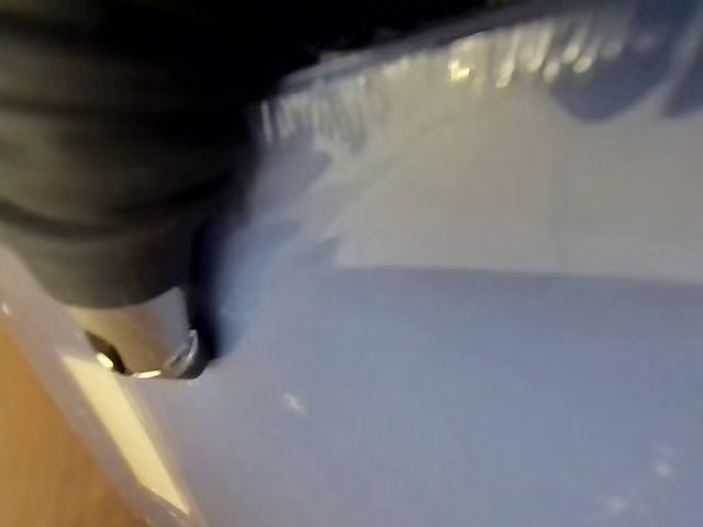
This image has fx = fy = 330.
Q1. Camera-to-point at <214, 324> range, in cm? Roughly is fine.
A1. 10 centimetres

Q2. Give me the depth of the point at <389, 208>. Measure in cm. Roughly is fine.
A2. 6 centimetres

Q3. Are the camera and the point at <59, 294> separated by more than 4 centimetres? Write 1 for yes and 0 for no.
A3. 1

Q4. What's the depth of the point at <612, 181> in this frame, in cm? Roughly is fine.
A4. 4 centimetres

